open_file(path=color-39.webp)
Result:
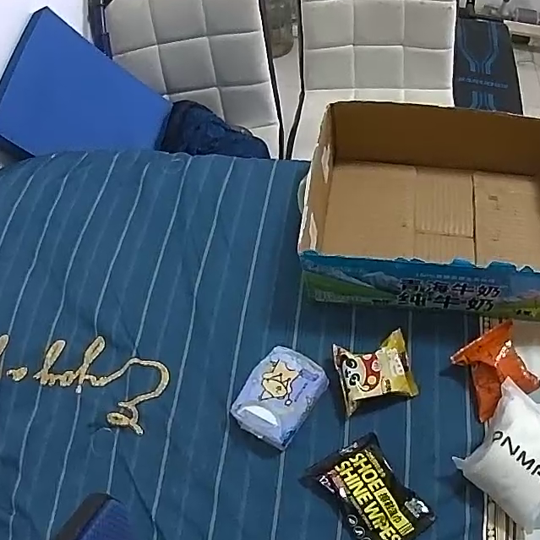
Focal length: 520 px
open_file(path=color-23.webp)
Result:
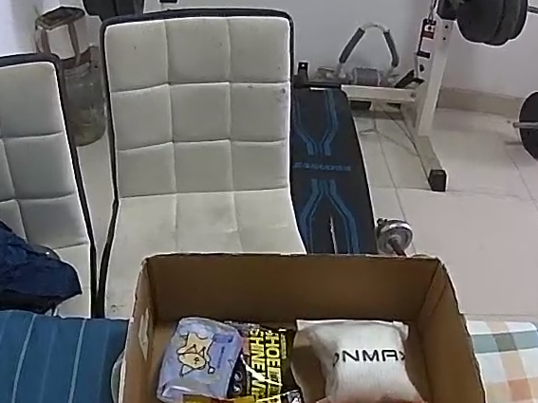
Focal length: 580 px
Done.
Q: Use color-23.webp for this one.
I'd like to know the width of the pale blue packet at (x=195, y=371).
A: About 7.7 cm
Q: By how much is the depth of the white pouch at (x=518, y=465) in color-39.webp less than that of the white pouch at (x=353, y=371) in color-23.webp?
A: 9.3 cm
